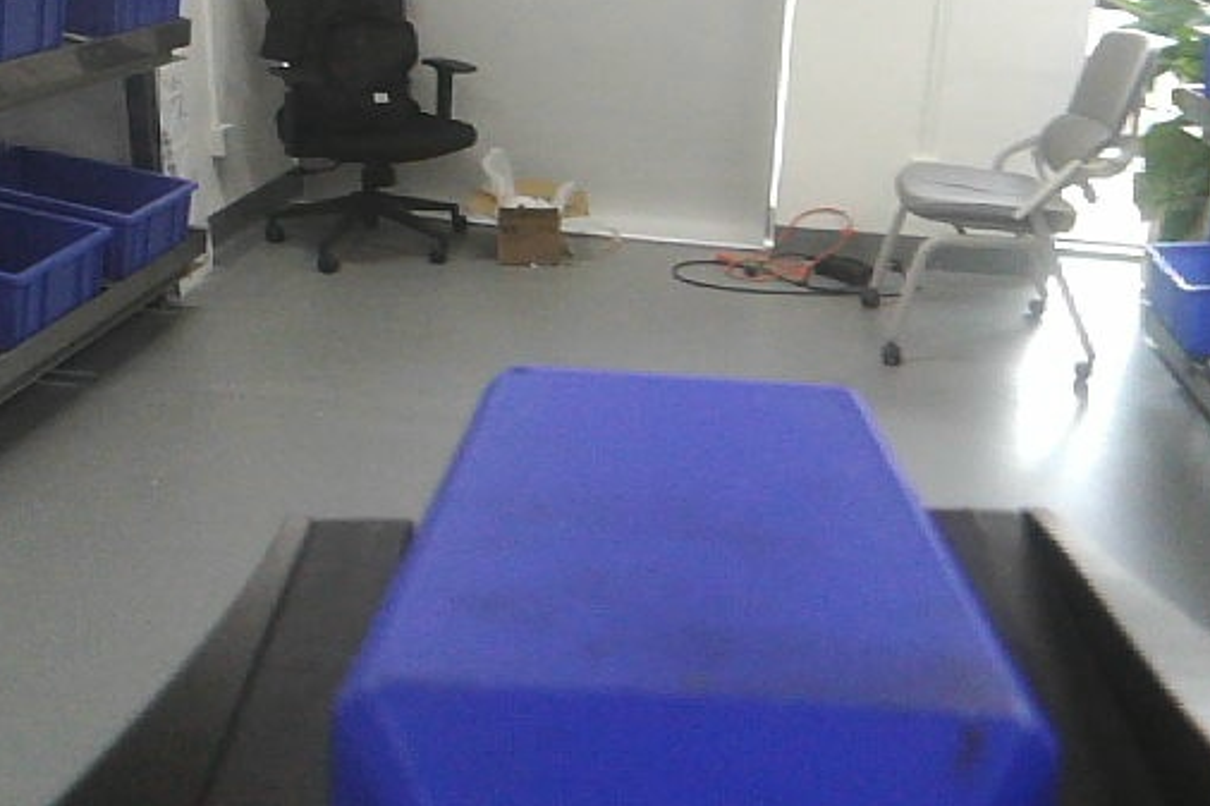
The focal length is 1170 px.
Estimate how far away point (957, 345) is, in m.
3.091
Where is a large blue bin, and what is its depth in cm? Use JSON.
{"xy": [680, 644], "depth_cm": 7.3}
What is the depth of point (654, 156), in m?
3.819
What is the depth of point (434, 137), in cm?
346.6
